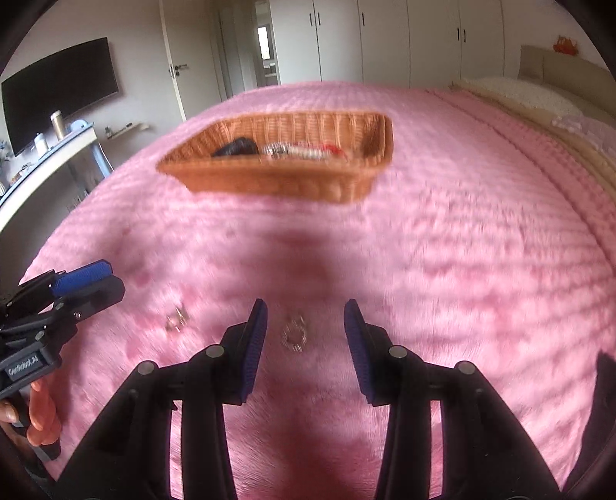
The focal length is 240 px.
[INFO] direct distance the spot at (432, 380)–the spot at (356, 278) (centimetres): 11
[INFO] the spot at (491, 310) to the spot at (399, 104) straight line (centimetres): 72
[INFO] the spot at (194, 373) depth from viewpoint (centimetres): 6
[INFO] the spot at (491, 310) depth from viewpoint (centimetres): 14
